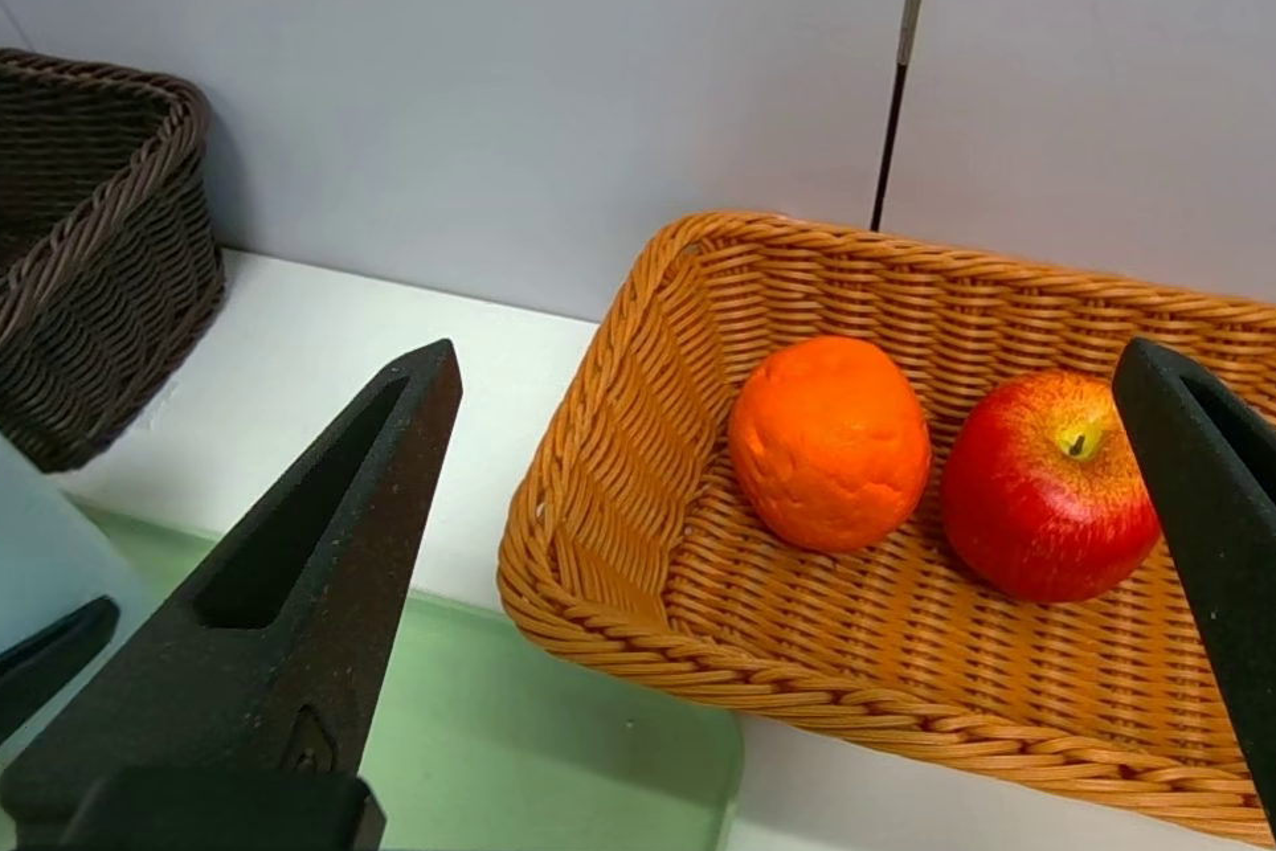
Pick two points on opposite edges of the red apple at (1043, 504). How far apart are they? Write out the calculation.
Physical size ≈ 7.8 cm
Edge pixels: (1000, 385), (1078, 600)
Size in the image = √((1078 − 1000)² + (600 − 385)²) = 229 px
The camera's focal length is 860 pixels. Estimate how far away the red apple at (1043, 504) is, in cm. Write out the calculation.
Depth = focal length × physical size ÷ size in the image = 860 × 7.8 ÷ 229 = 29.3 cm
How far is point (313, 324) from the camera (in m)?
0.442
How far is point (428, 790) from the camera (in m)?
0.296
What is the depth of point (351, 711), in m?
0.089
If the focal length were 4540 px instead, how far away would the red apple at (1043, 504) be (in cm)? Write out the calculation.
Depth = focal length × physical size ÷ size in the image = 4540 × 7.8 ÷ 229 = 154.6 cm
